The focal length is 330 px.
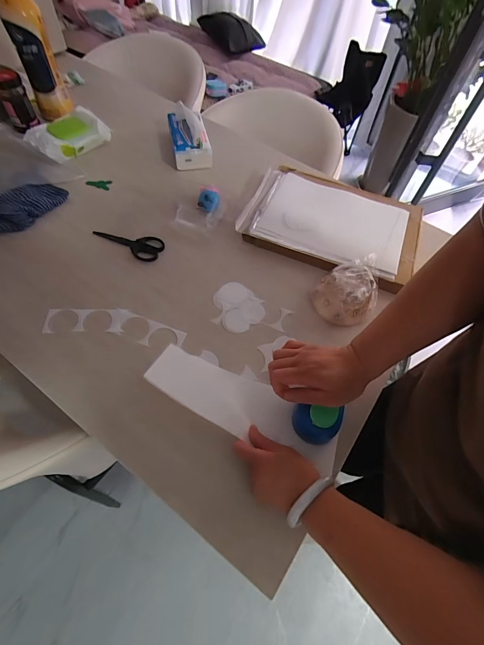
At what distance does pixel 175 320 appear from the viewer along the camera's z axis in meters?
0.577

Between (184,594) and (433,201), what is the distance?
2007 mm

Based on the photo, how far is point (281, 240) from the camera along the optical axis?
2.136 feet

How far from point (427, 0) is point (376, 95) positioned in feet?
1.489

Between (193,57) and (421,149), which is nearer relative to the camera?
(193,57)

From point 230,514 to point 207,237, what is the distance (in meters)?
0.503

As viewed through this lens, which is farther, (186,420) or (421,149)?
(421,149)

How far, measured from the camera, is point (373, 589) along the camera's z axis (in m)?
0.305

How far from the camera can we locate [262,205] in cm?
70.0

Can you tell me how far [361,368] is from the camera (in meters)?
0.418

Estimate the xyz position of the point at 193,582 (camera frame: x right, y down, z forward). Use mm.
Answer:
(-148, 789, 986)

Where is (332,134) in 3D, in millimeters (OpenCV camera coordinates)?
(247, -514, 891)

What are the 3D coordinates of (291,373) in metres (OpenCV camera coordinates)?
(0.065, 0.067, 0.430)

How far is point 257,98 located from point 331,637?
152.2 cm

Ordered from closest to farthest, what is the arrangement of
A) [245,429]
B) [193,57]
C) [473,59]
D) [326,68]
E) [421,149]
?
[245,429] → [193,57] → [473,59] → [421,149] → [326,68]

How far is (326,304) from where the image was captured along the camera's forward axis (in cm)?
58.5

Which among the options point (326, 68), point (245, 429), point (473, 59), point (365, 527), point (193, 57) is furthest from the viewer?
point (326, 68)

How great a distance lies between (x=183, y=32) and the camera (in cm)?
220.1

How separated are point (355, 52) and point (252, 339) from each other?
176.9cm

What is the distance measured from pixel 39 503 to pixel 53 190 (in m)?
0.970

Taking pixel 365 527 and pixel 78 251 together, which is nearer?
pixel 365 527

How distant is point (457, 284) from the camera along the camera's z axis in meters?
0.379

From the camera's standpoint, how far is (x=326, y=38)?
182.6cm
